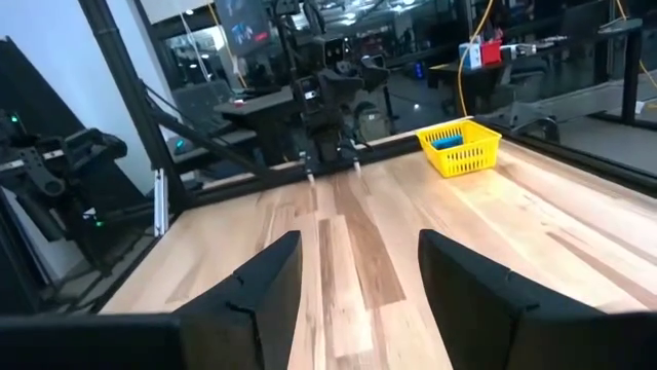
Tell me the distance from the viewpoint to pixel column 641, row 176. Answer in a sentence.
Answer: The depth is 41.8cm.
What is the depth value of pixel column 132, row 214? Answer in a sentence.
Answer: That's 81.6cm.
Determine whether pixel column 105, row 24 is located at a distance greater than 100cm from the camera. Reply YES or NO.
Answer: NO
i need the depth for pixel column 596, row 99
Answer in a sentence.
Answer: That's 309.5cm.
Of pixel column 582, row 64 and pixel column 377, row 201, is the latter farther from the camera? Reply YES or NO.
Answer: NO
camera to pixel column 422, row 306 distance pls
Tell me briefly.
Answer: Somewhere near 32.8cm.
